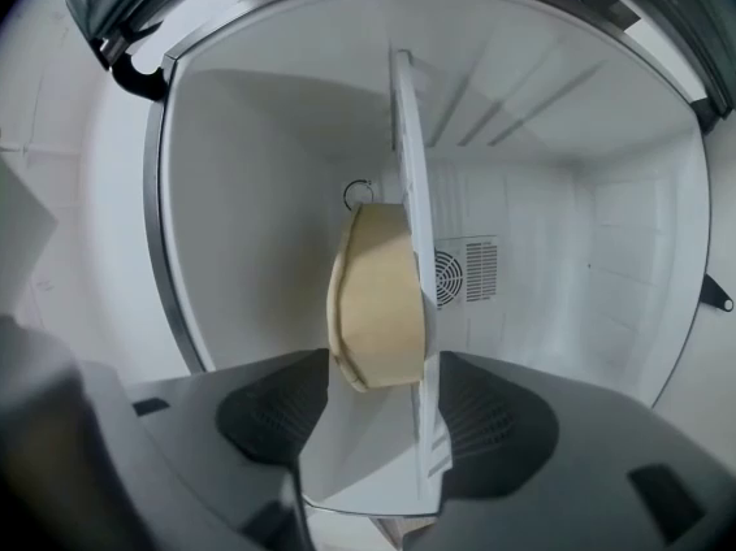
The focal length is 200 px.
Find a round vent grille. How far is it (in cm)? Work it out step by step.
Position in the image: (447, 267)
Endpoints: (449, 255), (449, 302)
Span in the image = 302 − 255 = 47 px
Actual span ≈ 6.7 cm
Depth = focal length × actual span ÷ span in the image = 200 × 6.7 ÷ 47 = 28.5 cm
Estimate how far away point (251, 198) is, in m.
0.12
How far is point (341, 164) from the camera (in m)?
0.25
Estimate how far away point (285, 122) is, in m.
0.13
